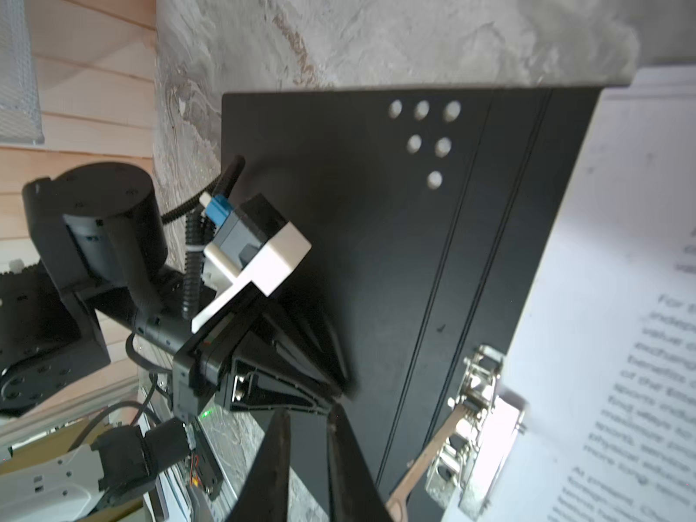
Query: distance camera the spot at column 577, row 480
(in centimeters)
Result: 13.6 centimeters.
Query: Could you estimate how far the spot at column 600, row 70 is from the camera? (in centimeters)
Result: 11.4 centimeters.
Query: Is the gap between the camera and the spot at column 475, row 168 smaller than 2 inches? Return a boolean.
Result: False
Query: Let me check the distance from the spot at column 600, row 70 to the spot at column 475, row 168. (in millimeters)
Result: 46 millimeters.
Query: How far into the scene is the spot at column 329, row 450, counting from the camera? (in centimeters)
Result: 7.9 centimeters.
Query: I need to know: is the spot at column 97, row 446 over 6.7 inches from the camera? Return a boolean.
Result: True
